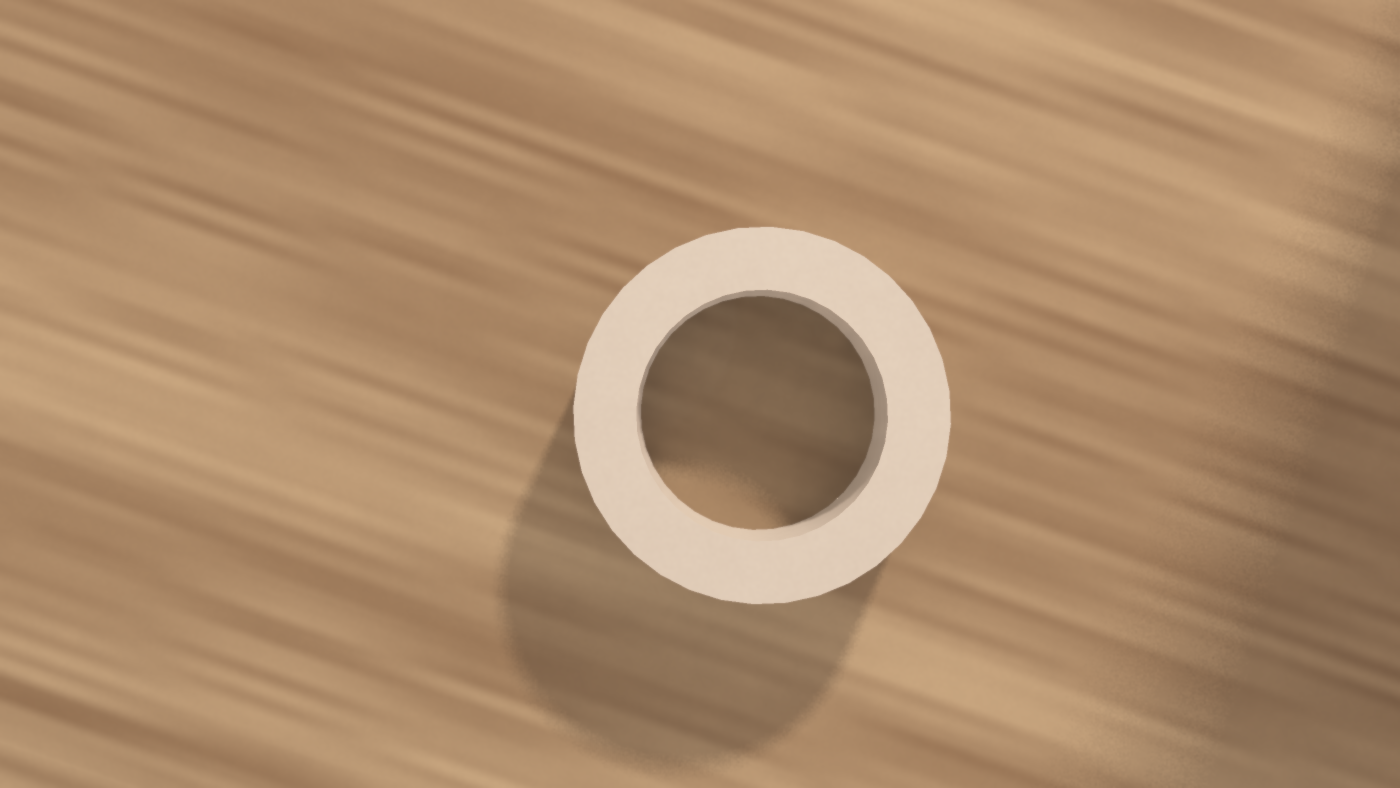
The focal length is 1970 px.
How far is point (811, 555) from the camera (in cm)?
25.0
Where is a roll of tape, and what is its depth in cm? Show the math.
Location: (881, 476)
Edges: (678, 583), (846, 247)
Size in pixels = √((846 − 678)² + (583 − 247)²) = 376 px
Real size ≈ 4.8 cm
Distance = focal length × real size / size in pixels = 1970 × 4.8 / 376 = 25.1 cm
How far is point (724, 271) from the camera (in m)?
0.25
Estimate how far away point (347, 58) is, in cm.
26.8
